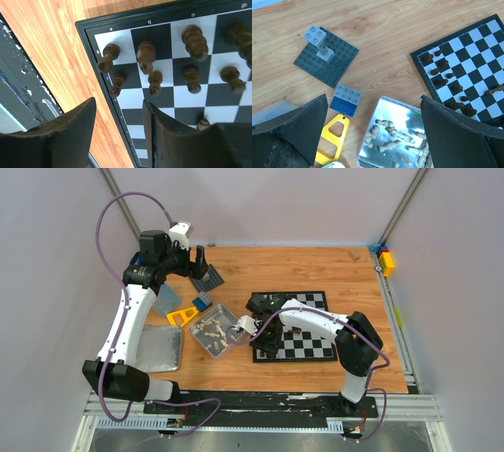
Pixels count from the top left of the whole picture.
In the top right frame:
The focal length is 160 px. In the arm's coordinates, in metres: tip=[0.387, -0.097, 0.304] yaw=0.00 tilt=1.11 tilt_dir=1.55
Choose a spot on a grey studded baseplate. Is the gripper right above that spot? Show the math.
Grey studded baseplate: pixel (337, 65)
Spot straight below the gripper: (367, 110)
Offset right in the image ≈ -0.084 m
Offset up in the image ≈ 0.117 m
Image right, in the arm's axes = (cos(yaw), sin(yaw)) = (cos(0.00), sin(0.00)) = (1.000, 0.000)
Image up, in the arm's axes = (-sin(yaw), cos(yaw)) = (0.000, 1.000)
Move = offset right × image right + offset up × image up = -0.084 × (1.000, 0.000) + 0.117 × (0.000, 1.000) = (-0.084, 0.117) m
New position = tip + move = (0.387, -0.097) + (-0.084, 0.117) = (0.303, 0.020) m
Distance to move = √((-0.084)² + 0.117²) = 0.144 m
Lined up (within 0.02 m)? 0.144 ≥ 0.02, so no
